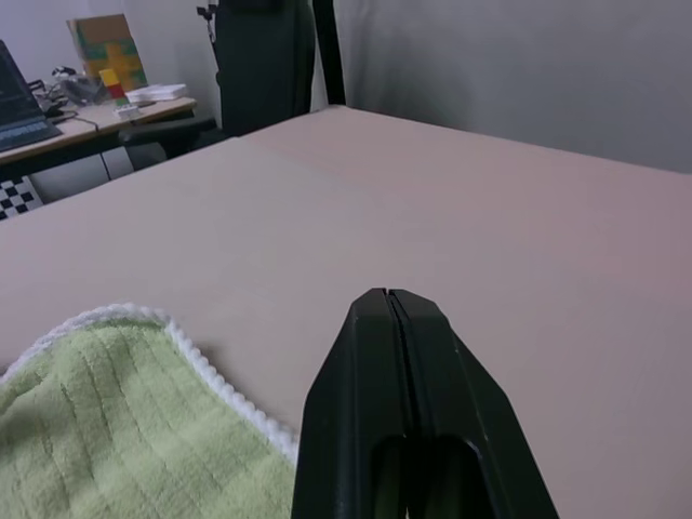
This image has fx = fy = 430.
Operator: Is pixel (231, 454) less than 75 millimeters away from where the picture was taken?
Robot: no
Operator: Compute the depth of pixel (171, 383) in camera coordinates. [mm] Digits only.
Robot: 219
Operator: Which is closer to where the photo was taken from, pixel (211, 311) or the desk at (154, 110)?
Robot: pixel (211, 311)
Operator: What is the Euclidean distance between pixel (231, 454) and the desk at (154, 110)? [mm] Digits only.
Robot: 1198
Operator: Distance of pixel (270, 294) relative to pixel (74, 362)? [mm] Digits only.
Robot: 118
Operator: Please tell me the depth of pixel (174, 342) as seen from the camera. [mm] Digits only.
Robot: 243
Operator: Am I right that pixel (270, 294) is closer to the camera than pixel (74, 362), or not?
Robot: no
